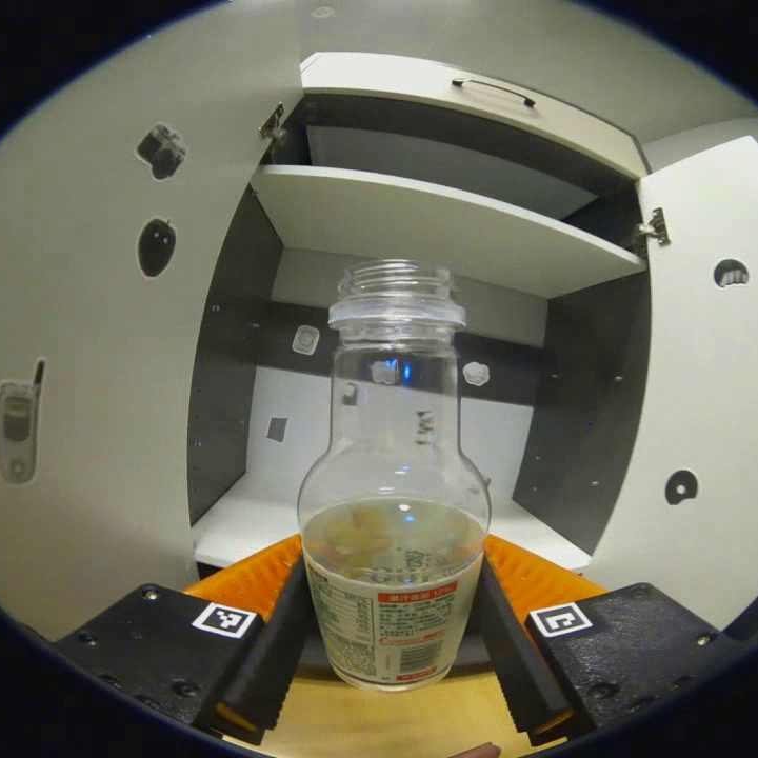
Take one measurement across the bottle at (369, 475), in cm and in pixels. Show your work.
True span ≈ 5.4 cm
Endpoints: (305, 475), (480, 475)
Span in the image = 480 - 305 = 175 px
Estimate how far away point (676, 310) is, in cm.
25.7
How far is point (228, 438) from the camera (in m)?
0.413
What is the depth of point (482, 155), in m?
0.368
